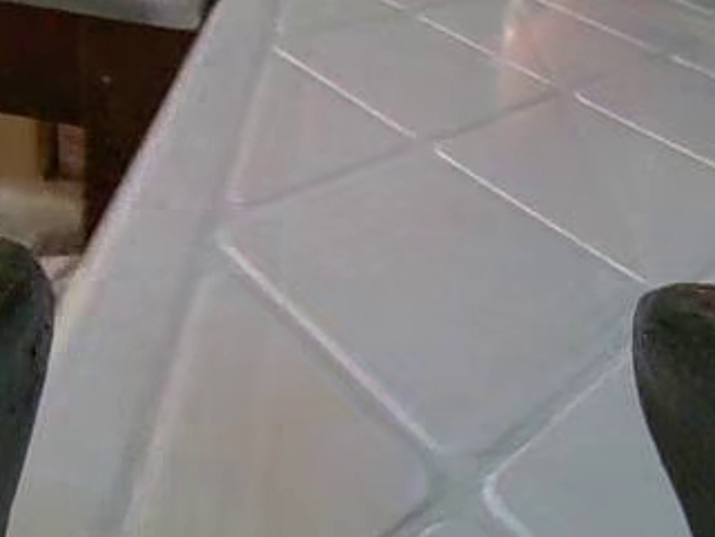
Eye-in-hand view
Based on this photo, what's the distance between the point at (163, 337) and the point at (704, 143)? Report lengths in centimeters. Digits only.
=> 26.8
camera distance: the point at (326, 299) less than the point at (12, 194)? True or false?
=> true
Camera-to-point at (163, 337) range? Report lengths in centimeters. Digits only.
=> 21.4
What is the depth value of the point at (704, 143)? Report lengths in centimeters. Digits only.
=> 38.7
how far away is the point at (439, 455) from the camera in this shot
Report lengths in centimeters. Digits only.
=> 19.8
